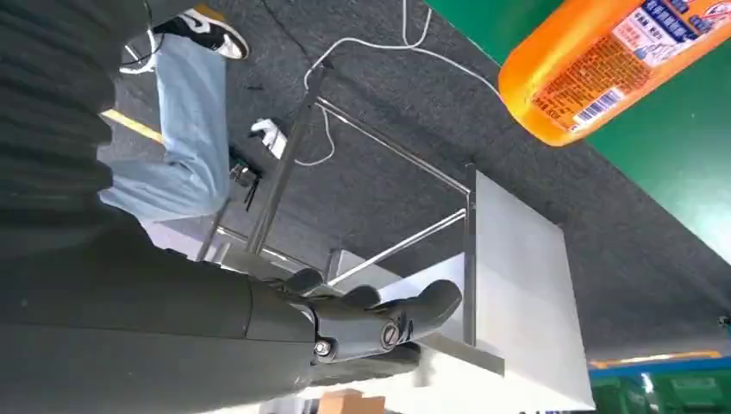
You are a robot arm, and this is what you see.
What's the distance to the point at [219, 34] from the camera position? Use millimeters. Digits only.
937
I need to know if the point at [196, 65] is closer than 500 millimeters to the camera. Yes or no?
No
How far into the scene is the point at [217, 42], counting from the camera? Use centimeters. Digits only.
95.3
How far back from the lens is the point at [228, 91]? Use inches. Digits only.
44.8
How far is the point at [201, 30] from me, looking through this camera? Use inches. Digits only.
36.2
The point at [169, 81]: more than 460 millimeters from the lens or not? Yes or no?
Yes
